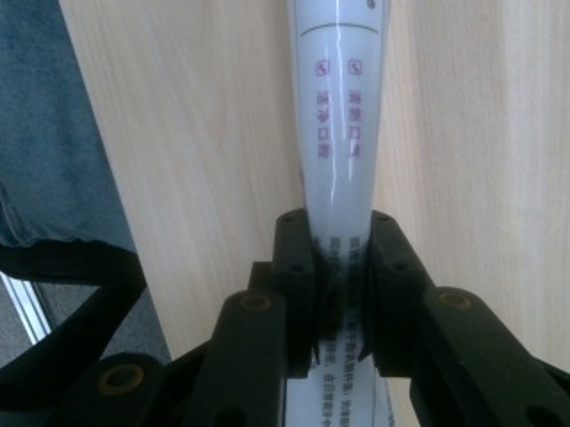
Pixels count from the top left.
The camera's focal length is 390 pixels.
Input: What's the depth of the tube at <337, 161> in this frame? (Unit: cm) Answer in a sentence.
Output: Relative to the camera, the tube at <337, 161> sits at a depth of 8 centimetres.
Input: What's the depth of pixel <195, 298> in this frame? (Unit: cm) Answer in a sentence.
Output: Relative to the camera, pixel <195, 298> sits at a depth of 22 centimetres.
Input: What's the depth of pixel <45, 191> in this frame? (Unit: cm) Answer in a sentence.
Output: Relative to the camera, pixel <45, 191> sits at a depth of 27 centimetres.
Input: What's the depth of pixel <362, 285> in this frame? (Unit: cm) Answer in a sentence.
Output: Relative to the camera, pixel <362, 285> sits at a depth of 9 centimetres.
Input: What's the depth of pixel <48, 175> in this frame? (Unit: cm) Answer in a sentence.
Output: Relative to the camera, pixel <48, 175> sits at a depth of 27 centimetres.
Input: What's the depth of pixel <392, 104> in this frame? (Unit: cm) Answer in a sentence.
Output: Relative to the camera, pixel <392, 104> sits at a depth of 17 centimetres.
Input: Is pixel <401, 258> or is pixel <250, 148> the farther one from the camera? Answer in a sentence.
Output: As for pixel <401, 258> and pixel <250, 148>, the farther away is pixel <250, 148>.
